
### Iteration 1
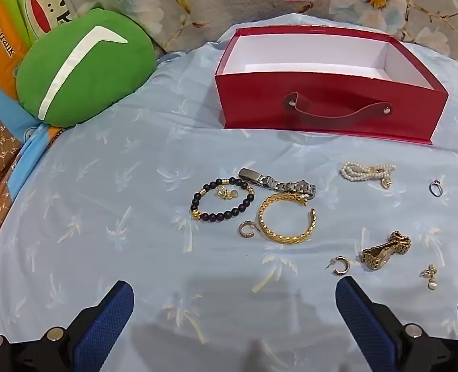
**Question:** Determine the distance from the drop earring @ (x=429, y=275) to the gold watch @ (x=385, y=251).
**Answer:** 63mm

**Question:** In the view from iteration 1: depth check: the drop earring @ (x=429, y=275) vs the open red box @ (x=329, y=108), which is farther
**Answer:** The open red box

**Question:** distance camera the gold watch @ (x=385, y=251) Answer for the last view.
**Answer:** 183mm


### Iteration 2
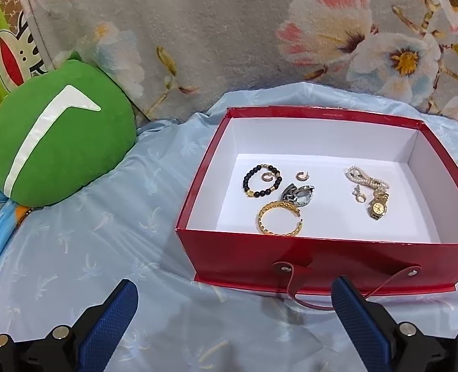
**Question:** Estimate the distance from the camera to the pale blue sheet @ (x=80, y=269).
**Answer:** 288mm

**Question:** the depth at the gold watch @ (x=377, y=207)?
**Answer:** 288mm

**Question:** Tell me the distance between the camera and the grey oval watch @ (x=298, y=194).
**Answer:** 334mm

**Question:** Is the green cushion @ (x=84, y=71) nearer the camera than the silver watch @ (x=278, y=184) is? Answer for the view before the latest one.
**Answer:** Nope

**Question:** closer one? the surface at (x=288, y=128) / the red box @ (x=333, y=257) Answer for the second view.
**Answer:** The red box @ (x=333, y=257)

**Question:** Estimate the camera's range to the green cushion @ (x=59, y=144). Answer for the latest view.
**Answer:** 392mm

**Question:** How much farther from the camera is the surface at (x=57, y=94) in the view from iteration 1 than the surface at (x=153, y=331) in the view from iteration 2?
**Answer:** 211mm

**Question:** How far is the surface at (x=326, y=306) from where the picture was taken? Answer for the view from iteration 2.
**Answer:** 207mm

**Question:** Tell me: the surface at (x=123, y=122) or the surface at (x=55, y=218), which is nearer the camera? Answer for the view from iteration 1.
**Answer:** The surface at (x=55, y=218)

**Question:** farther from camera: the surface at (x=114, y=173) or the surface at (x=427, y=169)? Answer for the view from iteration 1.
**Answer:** The surface at (x=114, y=173)

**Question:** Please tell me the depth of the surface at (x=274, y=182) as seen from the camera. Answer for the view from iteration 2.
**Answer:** 357mm

